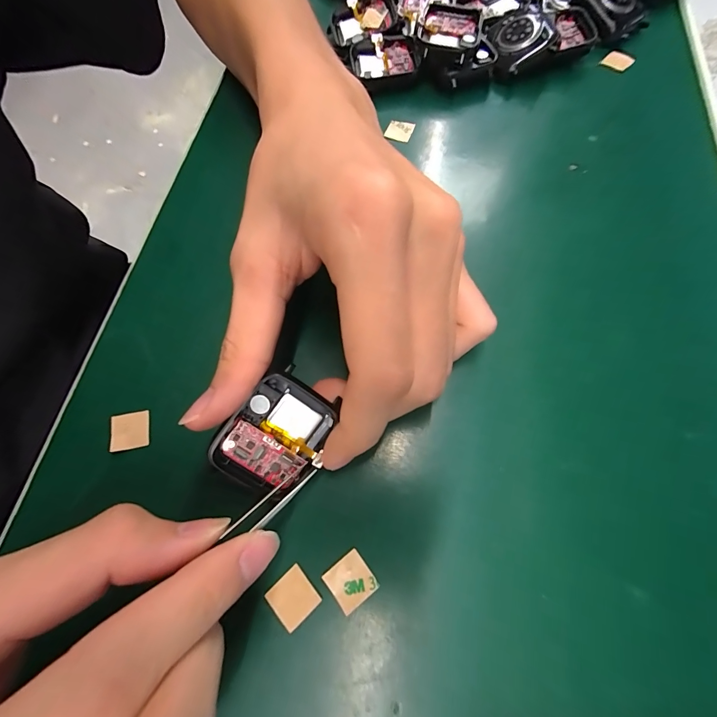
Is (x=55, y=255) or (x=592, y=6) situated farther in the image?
(x=55, y=255)

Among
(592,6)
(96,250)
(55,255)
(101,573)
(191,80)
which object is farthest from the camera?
(191,80)

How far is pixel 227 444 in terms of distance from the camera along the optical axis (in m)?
0.12

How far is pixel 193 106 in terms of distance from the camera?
142.5 centimetres

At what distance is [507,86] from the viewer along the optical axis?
0.21m

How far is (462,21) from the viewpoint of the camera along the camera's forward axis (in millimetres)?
204

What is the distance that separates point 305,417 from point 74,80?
1956 mm

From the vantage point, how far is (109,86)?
1.35 m

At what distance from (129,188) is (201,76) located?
660 mm

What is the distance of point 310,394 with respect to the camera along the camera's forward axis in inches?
5.01

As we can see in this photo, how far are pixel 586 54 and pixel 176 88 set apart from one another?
178.4 centimetres

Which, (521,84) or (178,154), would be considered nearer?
(521,84)

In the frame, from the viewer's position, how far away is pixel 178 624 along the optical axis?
0.276 ft

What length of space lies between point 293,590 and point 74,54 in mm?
339

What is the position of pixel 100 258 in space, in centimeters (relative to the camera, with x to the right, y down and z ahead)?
(-26.8, -10.3, 35.3)

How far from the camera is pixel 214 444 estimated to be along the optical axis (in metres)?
0.12

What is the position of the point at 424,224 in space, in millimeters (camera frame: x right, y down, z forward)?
(19, -39, 99)

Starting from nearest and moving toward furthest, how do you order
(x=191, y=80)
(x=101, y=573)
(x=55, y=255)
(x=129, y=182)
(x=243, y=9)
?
1. (x=101, y=573)
2. (x=243, y=9)
3. (x=55, y=255)
4. (x=129, y=182)
5. (x=191, y=80)

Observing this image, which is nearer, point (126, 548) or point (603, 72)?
point (126, 548)

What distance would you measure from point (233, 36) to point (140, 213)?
4.255 feet

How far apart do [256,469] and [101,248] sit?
1.202 ft

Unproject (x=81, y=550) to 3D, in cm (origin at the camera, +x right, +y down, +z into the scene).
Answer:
(-7.5, 5.2, 9.2)

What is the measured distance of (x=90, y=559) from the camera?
0.300 ft
